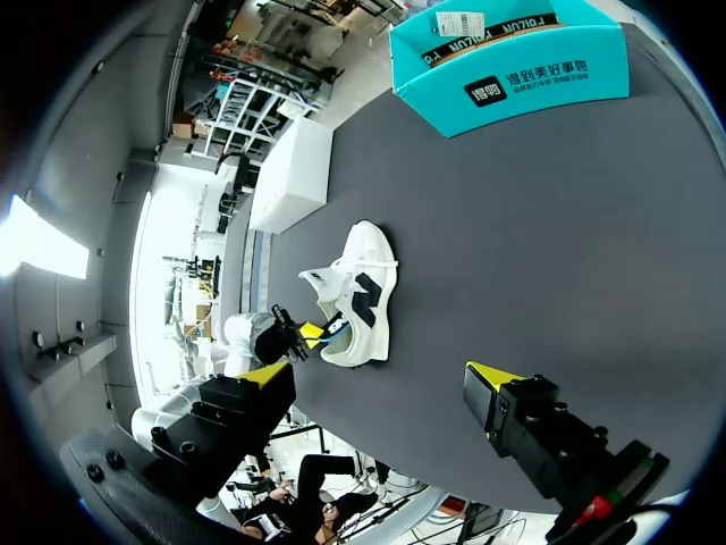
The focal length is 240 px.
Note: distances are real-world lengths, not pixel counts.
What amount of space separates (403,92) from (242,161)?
144.52 inches

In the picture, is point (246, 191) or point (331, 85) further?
point (246, 191)

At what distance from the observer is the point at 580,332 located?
225 mm

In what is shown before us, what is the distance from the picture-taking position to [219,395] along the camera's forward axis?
5.8 centimetres

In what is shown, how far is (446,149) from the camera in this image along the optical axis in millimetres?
397

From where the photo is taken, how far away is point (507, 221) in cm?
31.4

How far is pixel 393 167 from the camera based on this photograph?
19.51 inches

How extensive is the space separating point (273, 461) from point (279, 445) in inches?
34.46

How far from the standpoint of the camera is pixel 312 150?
647mm

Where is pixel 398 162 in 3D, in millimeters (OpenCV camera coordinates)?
(41, -257, 483)

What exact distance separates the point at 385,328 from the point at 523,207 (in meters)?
0.326

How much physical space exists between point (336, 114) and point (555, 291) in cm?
305.5

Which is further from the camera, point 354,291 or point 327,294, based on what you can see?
point 354,291

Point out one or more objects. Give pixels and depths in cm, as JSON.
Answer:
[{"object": "shoe", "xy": [369, 307], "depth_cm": 43.9}]

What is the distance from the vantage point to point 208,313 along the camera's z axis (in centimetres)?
360.9

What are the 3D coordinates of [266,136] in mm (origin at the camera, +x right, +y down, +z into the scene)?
(-1992, -2488, 3275)

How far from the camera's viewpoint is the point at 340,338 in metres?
0.441

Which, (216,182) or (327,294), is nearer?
(327,294)
